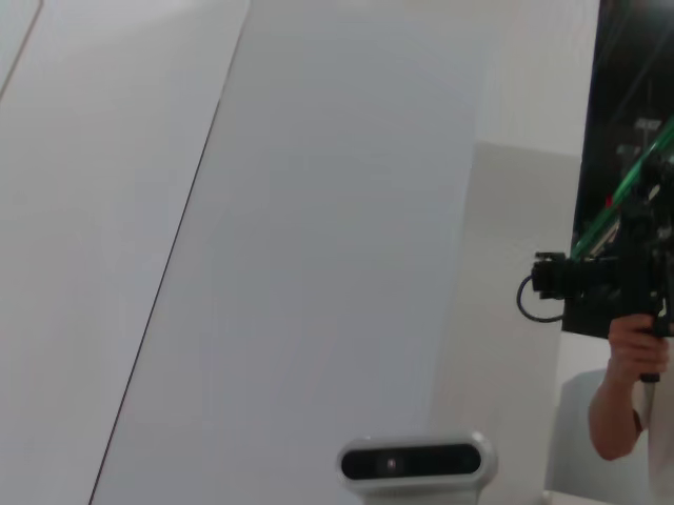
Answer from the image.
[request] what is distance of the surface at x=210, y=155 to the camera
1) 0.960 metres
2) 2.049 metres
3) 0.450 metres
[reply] 1
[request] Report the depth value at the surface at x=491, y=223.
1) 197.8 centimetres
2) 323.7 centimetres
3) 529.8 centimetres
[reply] 1
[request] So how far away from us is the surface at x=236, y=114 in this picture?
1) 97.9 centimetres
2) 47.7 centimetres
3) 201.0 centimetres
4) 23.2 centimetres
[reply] 1
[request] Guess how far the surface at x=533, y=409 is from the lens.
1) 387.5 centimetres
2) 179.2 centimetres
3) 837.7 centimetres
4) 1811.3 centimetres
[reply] 2
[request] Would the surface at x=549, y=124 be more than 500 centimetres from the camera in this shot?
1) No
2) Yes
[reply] 1
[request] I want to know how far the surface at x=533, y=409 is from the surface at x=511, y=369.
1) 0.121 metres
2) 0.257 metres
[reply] 1
